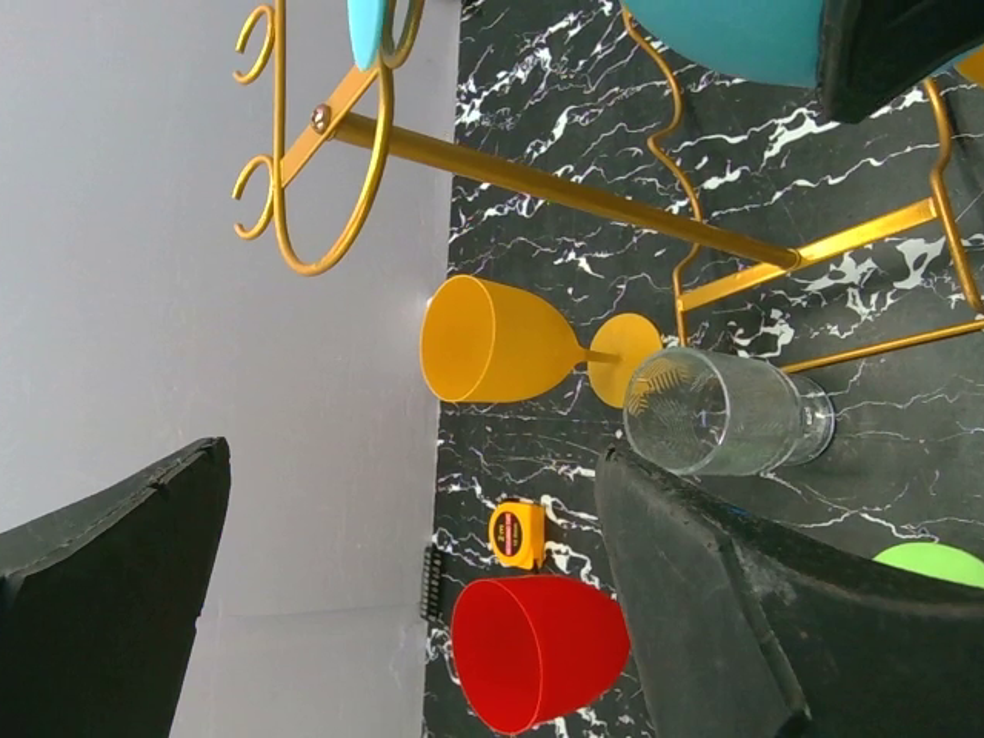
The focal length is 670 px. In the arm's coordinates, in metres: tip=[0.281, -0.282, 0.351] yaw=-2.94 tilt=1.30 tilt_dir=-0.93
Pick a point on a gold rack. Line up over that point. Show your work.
Gold rack: pixel (339, 123)
Spot straight below the gripper: (977, 478)
Error right in the picture ≈ -0.058 m
Error up in the picture ≈ 0.113 m
Picture right, in the arm's axes = (cos(yaw), sin(yaw)) = (cos(-2.94), sin(-2.94)) = (-0.980, -0.200)
Picture up, in the arm's axes = (-sin(yaw), cos(yaw)) = (0.200, -0.980)
Move = error right × picture right + error up × picture up = -0.058 × (-0.980, -0.200) + 0.113 × (0.200, -0.980) = (0.079, -0.099) m
New position = tip + move = (0.281, -0.282) + (0.079, -0.099) = (0.360, -0.381) m
Distance to move = √(0.079² + (-0.099)²) = 0.127 m
Lined up before moving (within 0.02 m)? 0.127 ≥ 0.02, so no
